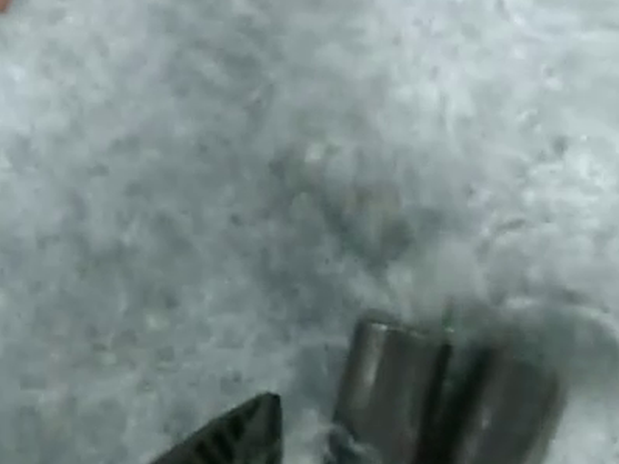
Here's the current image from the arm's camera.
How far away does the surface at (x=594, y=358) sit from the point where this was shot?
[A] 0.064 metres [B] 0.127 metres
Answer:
B
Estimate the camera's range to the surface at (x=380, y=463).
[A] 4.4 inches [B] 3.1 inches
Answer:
A
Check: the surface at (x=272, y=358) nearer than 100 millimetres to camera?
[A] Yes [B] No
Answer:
B
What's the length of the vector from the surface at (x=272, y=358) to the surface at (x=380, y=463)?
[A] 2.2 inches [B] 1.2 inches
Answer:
B
